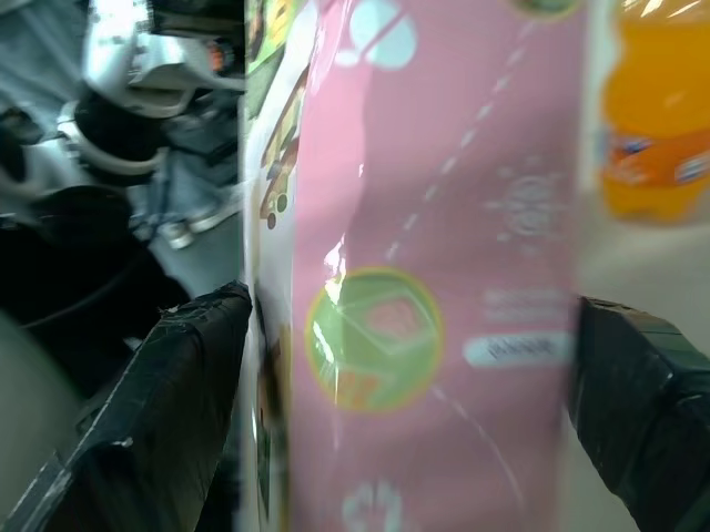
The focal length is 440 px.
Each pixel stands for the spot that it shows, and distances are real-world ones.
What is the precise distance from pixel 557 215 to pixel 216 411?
66 mm

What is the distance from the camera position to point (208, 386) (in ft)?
0.24

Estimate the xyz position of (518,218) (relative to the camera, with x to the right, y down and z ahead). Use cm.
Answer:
(2.5, -0.7, 6.5)

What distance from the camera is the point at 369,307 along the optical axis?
0.206 feet

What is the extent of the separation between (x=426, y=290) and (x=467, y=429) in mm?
22

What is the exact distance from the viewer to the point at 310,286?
0.217ft

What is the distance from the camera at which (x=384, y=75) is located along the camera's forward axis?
0.06m

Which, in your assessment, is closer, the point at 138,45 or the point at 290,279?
the point at 290,279

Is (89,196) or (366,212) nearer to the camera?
(366,212)

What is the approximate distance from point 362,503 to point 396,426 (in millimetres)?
12

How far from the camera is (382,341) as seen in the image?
0.06 metres

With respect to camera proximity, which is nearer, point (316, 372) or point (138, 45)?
point (316, 372)

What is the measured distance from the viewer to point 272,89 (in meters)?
0.10

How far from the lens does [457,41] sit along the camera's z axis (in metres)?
0.06

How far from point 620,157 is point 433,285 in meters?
0.21

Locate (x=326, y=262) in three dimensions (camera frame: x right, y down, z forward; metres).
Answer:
(-0.004, -0.001, 0.064)

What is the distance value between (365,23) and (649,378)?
2.60 inches

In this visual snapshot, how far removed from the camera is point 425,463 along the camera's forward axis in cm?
6.4

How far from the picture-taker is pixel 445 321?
6.4 centimetres

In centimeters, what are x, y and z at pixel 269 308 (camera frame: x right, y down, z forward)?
(-1.6, 0.8, 8.6)
